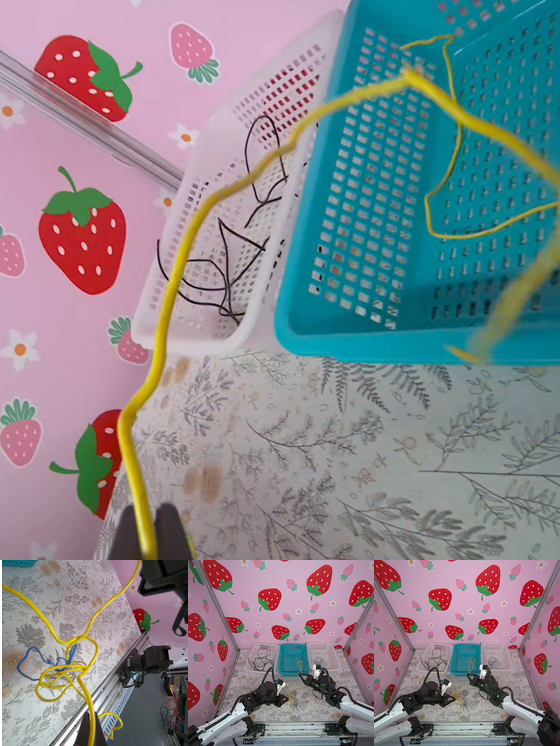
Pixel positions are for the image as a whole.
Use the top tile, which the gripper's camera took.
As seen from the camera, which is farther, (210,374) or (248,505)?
(210,374)

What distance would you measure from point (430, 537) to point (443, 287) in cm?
16.2

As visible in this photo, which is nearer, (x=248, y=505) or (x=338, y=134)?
(x=338, y=134)

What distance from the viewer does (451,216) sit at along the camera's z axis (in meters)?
0.40

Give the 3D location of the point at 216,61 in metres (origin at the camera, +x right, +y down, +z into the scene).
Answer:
(-0.096, -0.297, 0.625)

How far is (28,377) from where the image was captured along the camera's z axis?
610mm

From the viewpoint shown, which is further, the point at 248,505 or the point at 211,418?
the point at 211,418

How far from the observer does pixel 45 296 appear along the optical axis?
2.126 feet

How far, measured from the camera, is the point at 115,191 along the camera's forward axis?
771 millimetres

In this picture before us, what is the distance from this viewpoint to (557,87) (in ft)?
1.24

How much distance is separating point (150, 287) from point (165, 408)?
0.569ft

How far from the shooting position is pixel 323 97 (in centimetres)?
41.2

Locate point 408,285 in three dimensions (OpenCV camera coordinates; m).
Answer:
(0.094, 0.004, 0.385)

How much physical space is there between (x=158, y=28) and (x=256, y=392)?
48.3 centimetres

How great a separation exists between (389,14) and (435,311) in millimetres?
262

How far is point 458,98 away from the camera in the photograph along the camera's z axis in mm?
444

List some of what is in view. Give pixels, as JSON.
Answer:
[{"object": "yellow cable", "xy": [163, 311]}]

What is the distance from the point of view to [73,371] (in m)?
0.66
